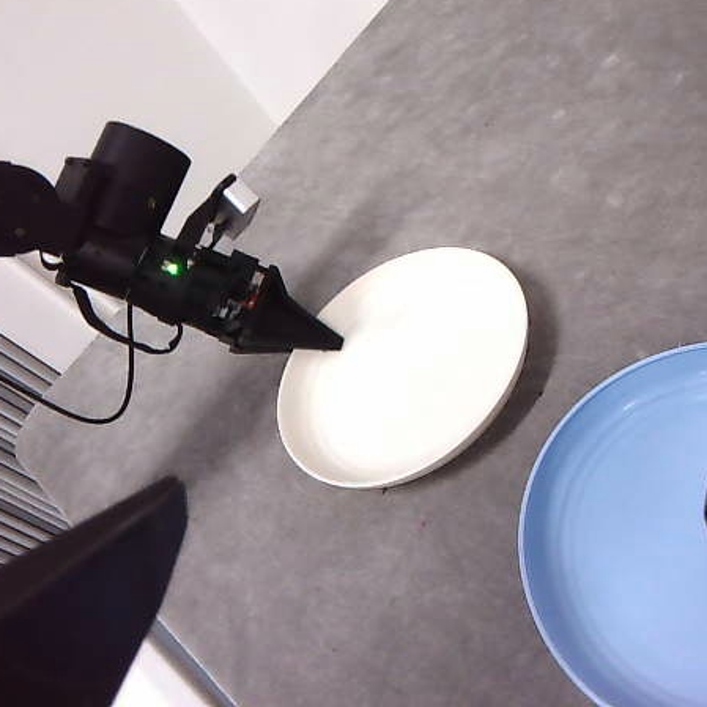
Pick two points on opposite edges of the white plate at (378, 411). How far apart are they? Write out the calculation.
True span ≈ 19.1 cm
Edge pixels: (304, 468), (504, 268)
Span in pixels = sqrt((504 - 304)^2 + (468 - 268)^2) = 283 px
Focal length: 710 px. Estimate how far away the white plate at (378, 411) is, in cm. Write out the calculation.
Distance from the camera = focal length * true span / span in pixels = 710 * 19.1 / 283 = 47.9 cm
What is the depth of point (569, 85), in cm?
64.3
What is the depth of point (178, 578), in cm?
51.1
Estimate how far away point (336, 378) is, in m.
0.534
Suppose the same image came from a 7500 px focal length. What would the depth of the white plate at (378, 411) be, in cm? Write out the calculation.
Distance from the camera = focal length * true span / span in pixels = 7500 * 19.1 / 283 = 506.2 cm
